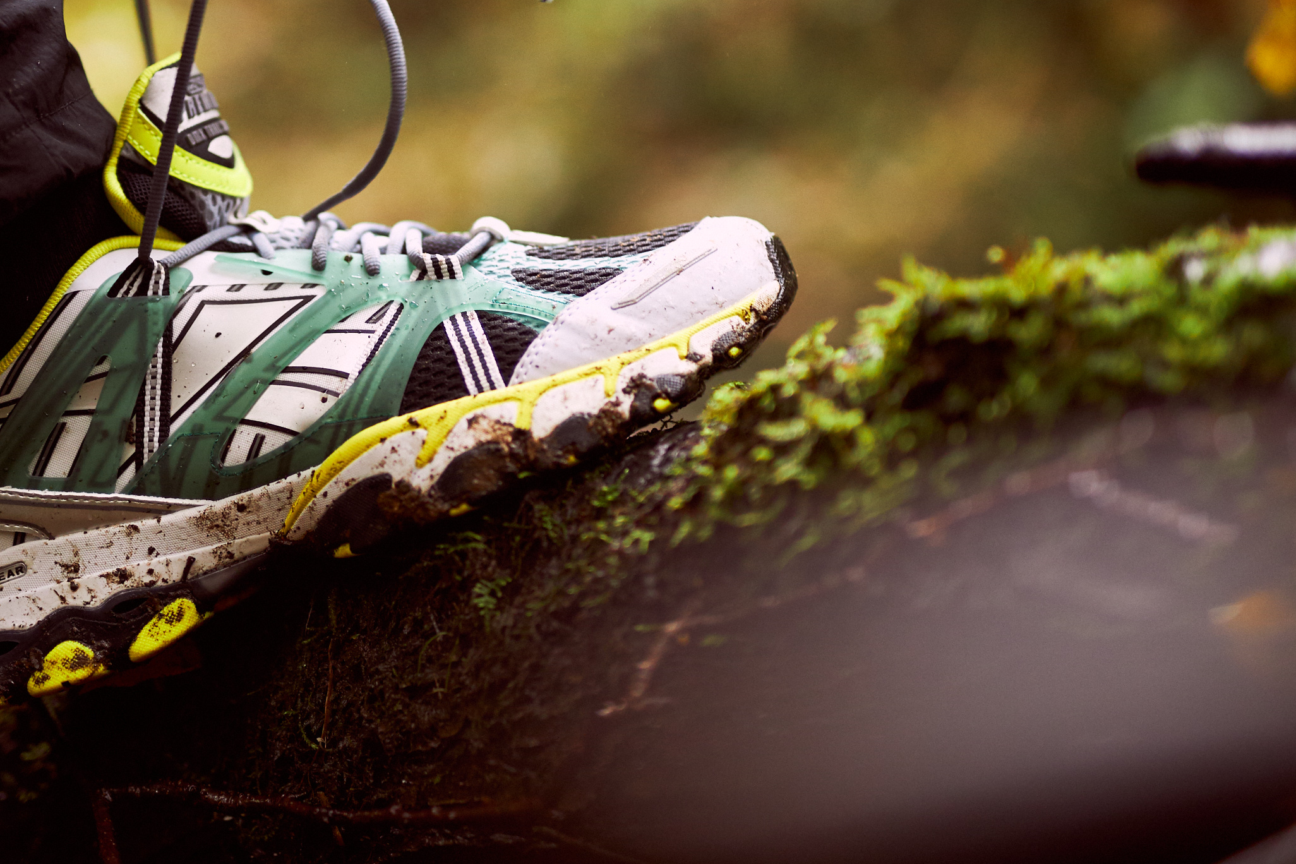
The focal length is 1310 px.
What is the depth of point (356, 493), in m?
0.35
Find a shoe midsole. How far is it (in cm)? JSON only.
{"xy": [266, 505], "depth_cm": 37.0}
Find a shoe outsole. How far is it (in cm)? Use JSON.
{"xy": [354, 505], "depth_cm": 35.1}
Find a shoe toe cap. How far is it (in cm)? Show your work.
Location: (668, 295)
Edge pixels: (513, 371), (780, 248)
Span in pixels = √((780 - 513)² + (371 - 248)²) = 294 px
Physical span ≈ 8.5 cm
Depth = focal length × physical span / span in pixels = 1310 × 8.5 / 294 = 37.9 cm
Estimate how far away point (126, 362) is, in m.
0.39
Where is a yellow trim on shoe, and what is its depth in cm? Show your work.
Location: (479, 401)
Edge pixels: (289, 507), (759, 299)
Span in pixels = √((759 - 289)² + (507 - 299)²) = 514 px
Physical span ≈ 13.8 cm
Depth = focal length × physical span / span in pixels = 1310 × 13.8 / 514 = 35.2 cm
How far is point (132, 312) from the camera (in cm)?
39.1
